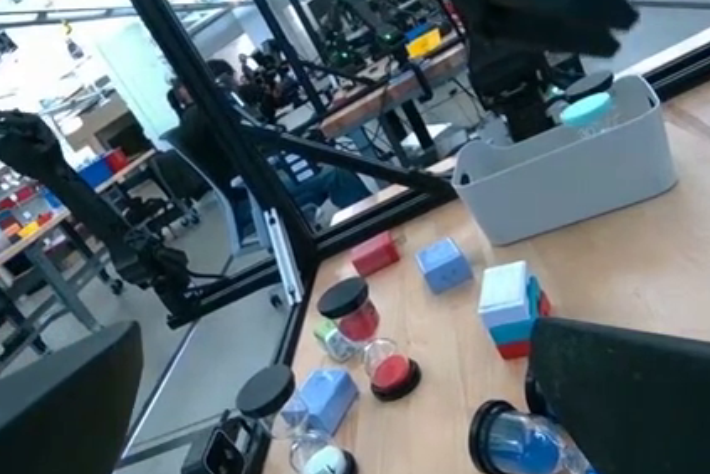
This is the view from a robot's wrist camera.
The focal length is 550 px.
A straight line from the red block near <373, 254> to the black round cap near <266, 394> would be 35.4 cm long.
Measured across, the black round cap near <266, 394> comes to 4.3 cm.
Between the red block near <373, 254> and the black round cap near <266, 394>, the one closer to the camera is the black round cap.
